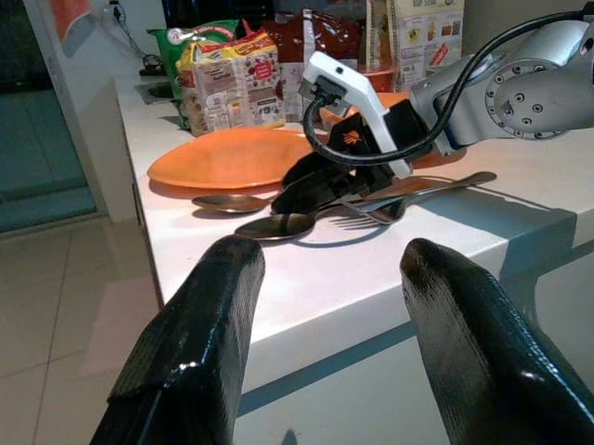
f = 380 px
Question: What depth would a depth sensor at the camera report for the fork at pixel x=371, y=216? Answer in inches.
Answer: I'd say 13 inches.

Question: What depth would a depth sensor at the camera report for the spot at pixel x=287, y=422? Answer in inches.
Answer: I'd say 11 inches.

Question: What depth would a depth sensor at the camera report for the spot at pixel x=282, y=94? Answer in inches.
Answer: I'd say 25 inches.

